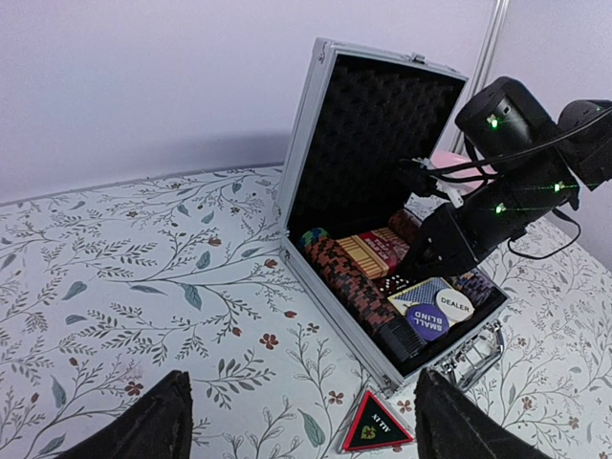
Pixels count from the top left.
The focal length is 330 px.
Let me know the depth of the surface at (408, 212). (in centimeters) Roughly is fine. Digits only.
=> 43
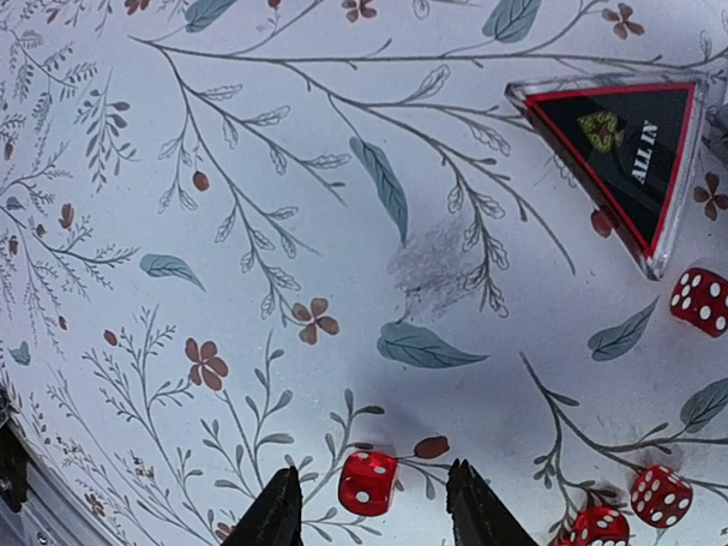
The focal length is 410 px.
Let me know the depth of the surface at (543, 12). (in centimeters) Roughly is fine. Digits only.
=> 10
